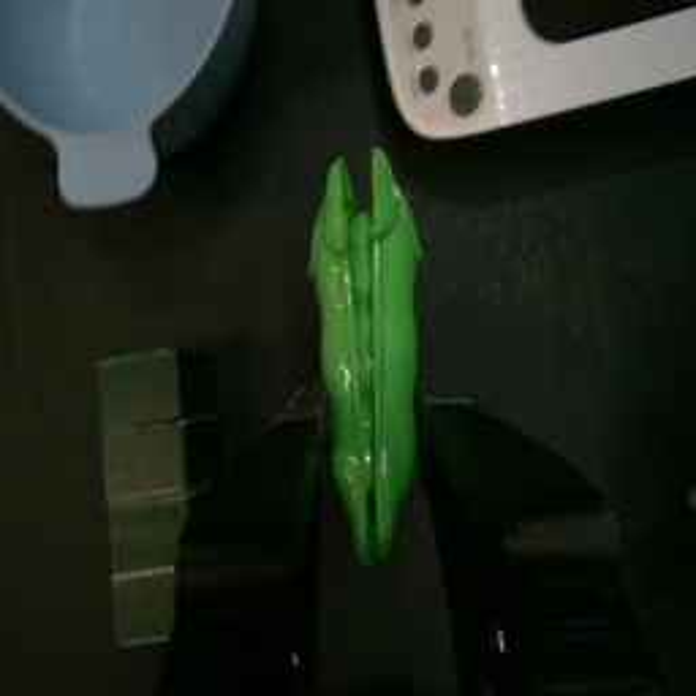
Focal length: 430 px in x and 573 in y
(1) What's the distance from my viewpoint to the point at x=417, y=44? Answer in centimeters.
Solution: about 17.4cm
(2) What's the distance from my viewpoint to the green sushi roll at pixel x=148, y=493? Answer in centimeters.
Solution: about 15.9cm
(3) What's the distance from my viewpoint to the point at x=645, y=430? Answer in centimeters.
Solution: about 17.8cm
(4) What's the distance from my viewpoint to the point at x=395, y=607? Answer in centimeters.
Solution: about 18.2cm
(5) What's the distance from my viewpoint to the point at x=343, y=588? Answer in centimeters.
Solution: about 18.4cm
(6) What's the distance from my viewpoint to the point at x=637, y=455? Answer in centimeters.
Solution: about 17.8cm
